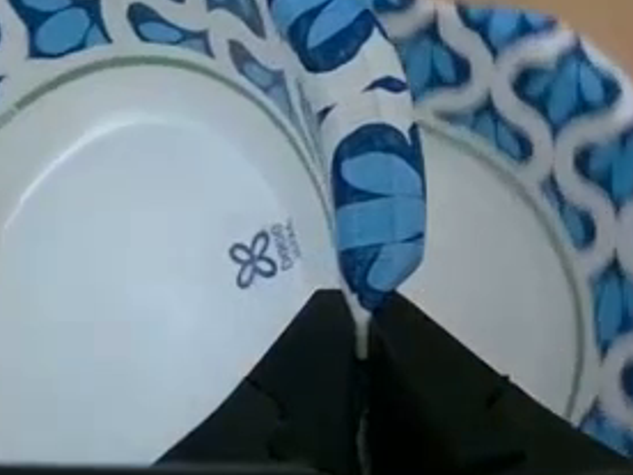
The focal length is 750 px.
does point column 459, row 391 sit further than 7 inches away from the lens no
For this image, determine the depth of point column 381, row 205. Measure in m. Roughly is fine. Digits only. 0.10
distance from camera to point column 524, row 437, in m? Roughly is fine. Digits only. 0.07
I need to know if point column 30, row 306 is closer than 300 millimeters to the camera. yes
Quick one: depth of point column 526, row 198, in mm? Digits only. 231
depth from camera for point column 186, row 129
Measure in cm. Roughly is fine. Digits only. 15
